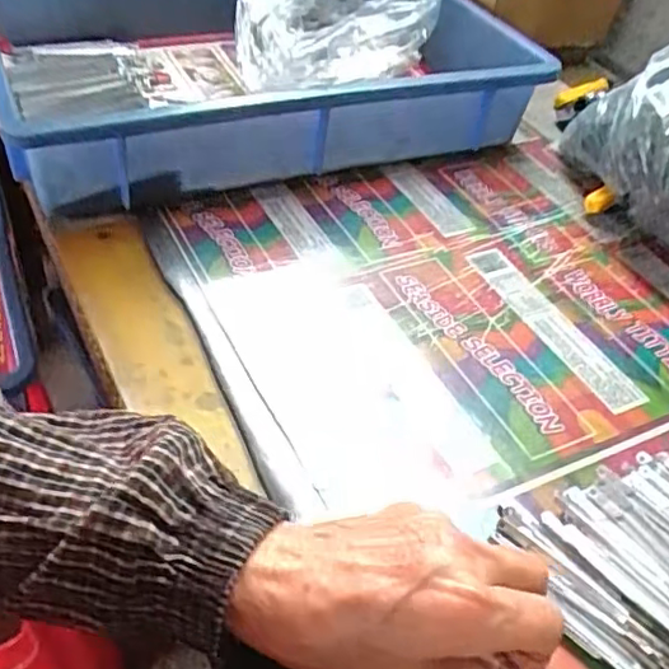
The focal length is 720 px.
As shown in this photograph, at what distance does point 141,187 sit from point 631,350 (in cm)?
35.5

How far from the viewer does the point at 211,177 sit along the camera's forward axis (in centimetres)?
51.9

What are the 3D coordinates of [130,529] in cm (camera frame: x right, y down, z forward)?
(-7.5, 7.1, 25.9)

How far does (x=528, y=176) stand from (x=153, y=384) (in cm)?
37.0

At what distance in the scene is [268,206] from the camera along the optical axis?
1.748ft

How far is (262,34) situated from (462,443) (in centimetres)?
41.0

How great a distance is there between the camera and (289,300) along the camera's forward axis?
1.515ft

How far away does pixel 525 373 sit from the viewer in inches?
17.60

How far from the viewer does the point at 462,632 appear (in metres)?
0.258

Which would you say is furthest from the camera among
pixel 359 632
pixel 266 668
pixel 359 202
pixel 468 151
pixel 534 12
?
pixel 534 12

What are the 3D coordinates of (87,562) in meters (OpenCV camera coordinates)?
(-0.091, 0.084, 0.260)

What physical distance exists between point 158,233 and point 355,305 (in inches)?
5.89

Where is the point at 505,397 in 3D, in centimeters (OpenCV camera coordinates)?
(10.1, 3.7, 42.9)

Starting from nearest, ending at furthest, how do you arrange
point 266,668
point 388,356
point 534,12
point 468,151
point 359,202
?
point 266,668
point 388,356
point 359,202
point 468,151
point 534,12

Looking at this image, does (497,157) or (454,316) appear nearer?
(454,316)

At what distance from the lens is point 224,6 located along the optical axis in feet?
2.099

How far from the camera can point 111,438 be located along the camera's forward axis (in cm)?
31.4

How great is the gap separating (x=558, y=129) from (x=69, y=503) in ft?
1.872

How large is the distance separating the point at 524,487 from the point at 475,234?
0.722 feet

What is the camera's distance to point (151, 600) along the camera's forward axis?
26.1 centimetres

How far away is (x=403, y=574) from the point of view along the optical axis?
0.260 meters

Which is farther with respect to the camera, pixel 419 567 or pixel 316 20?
pixel 316 20

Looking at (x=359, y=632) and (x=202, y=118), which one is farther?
(x=202, y=118)
